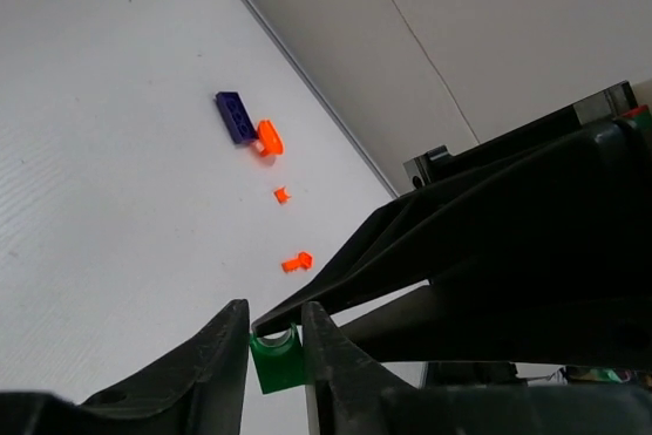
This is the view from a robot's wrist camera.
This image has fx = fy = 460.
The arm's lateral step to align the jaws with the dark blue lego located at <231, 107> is 6.2 cm to the left.
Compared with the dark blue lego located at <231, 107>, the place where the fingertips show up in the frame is lower.
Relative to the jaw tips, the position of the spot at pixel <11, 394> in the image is lower.
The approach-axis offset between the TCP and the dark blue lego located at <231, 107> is 39.5 cm.
